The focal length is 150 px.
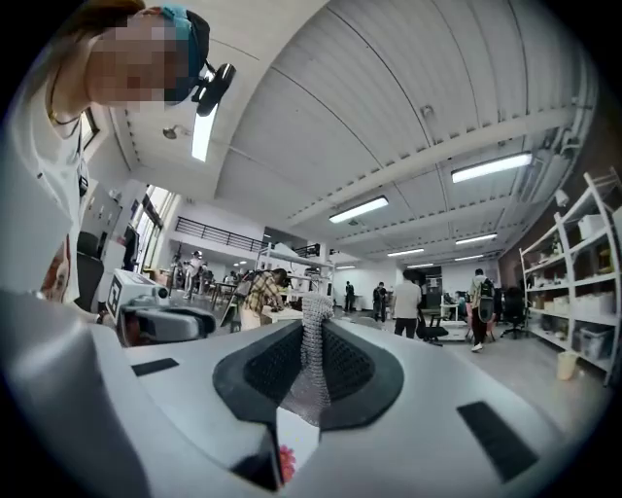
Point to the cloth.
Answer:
[311, 370]

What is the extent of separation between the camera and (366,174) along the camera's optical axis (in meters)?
2.16

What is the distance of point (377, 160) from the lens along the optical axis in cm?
185.0

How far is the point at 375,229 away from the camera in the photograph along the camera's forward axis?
4.06 m

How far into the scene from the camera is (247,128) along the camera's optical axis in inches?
59.21

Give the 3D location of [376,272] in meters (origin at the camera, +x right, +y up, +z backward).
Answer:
(2.199, -0.873, -4.830)

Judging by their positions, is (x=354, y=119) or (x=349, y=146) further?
(x=349, y=146)

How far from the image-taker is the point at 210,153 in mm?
1774

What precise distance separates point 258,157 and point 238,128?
53.4 centimetres

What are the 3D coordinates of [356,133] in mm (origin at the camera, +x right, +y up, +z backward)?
(532, 1419, -1516)

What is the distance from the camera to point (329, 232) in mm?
4698

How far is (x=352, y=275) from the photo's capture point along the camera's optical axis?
5.27m

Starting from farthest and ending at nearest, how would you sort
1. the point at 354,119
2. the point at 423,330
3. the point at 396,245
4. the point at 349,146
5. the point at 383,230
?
1. the point at 396,245
2. the point at 383,230
3. the point at 423,330
4. the point at 349,146
5. the point at 354,119

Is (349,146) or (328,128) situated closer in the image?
(328,128)

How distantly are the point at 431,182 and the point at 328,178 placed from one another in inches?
71.22

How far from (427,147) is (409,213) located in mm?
1849

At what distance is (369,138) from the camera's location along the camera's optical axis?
154.5cm

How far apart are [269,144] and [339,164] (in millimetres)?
1069
